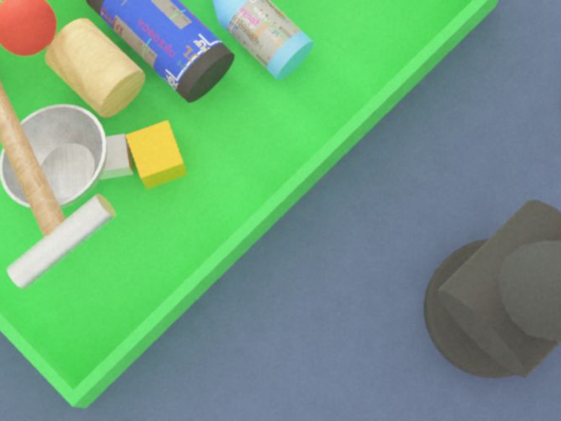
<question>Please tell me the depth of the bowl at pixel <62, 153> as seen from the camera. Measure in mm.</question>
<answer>1198 mm</answer>
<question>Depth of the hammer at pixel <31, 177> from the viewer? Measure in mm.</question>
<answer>1109 mm</answer>
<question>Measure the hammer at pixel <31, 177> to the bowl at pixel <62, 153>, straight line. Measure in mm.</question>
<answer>94 mm</answer>
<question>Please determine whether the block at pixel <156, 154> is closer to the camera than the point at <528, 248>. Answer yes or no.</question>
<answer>no</answer>
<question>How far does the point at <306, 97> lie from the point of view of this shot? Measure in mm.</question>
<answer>1234 mm</answer>
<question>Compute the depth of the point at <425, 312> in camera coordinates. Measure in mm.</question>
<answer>1176 mm</answer>
